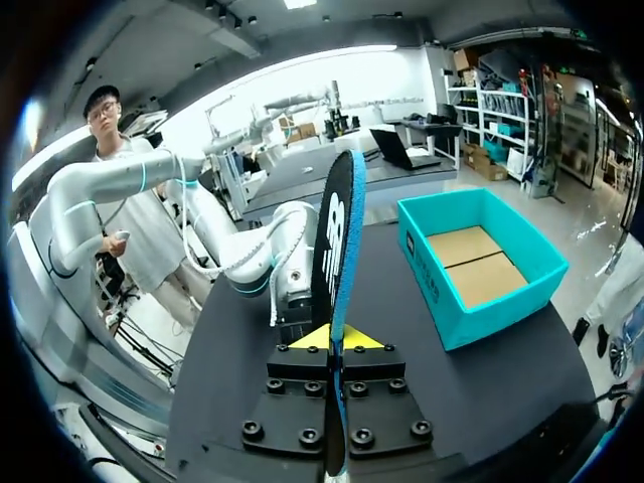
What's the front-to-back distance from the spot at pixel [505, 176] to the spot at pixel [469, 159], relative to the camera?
by 0.5 metres
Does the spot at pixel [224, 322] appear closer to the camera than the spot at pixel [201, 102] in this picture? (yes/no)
yes
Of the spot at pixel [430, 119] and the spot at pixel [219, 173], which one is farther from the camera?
It would be the spot at pixel [430, 119].
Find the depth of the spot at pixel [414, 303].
0.4 metres from the camera.
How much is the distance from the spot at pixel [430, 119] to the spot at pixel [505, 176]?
Roughly 1.6 metres.
